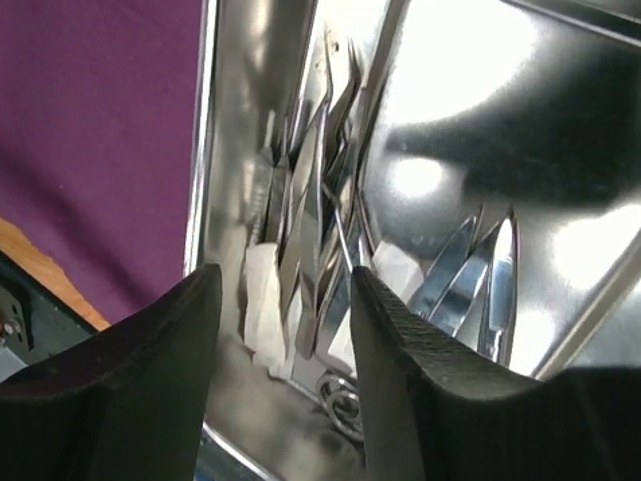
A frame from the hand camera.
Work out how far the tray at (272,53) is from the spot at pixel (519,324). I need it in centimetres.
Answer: 11.9 cm or so.
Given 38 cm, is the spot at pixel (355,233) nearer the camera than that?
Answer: Yes
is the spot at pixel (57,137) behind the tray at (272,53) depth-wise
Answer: Yes
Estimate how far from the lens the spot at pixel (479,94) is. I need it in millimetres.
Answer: Roughly 148 mm from the viewpoint.
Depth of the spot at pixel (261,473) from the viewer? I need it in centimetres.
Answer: Looks like 23.1 cm.
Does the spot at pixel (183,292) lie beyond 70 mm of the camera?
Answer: Yes
